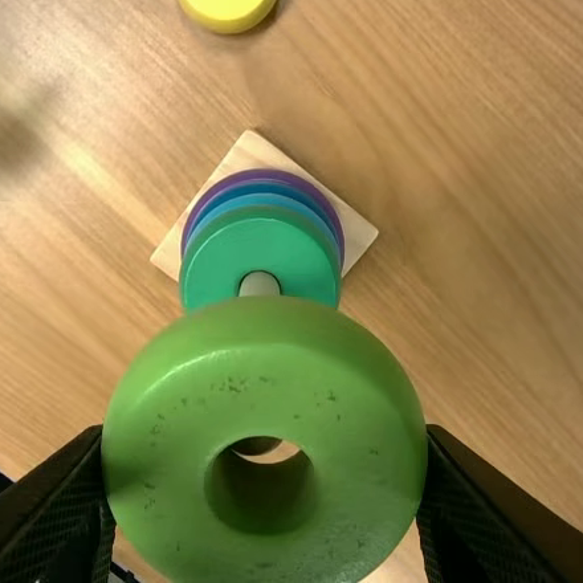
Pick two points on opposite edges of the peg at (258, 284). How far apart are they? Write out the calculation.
Physical size ≈ 1.3 cm
Endpoints: (240, 284), (278, 284)
Apparent size = 278 - 240 = 38 px
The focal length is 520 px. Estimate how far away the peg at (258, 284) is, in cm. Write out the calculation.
Depth = focal length × physical size / apparent size = 520 × 1.3 / 38 = 17.8 cm
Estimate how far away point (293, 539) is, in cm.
7.8
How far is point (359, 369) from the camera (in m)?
0.073
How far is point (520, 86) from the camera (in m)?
0.257
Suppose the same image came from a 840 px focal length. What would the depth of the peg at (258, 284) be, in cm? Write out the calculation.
Depth = focal length × physical size / apparent size = 840 × 1.3 / 38 = 28.7 cm
